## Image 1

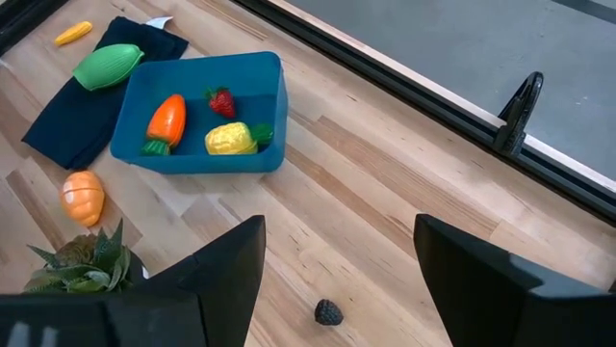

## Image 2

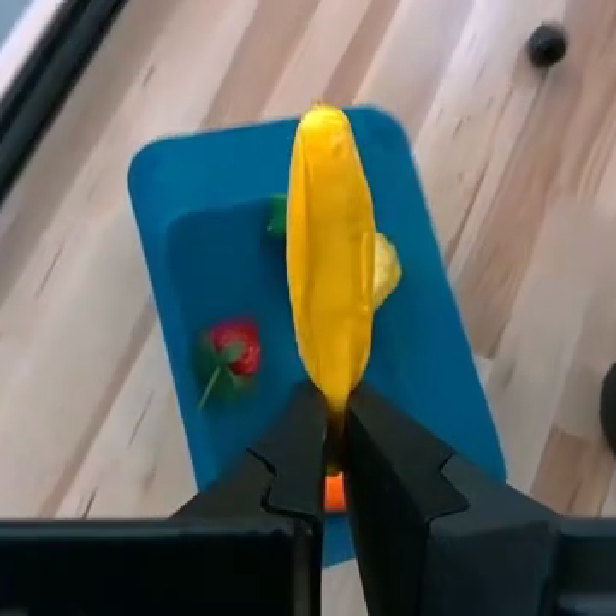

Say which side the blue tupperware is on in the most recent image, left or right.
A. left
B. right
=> A
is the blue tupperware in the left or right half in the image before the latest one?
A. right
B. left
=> B
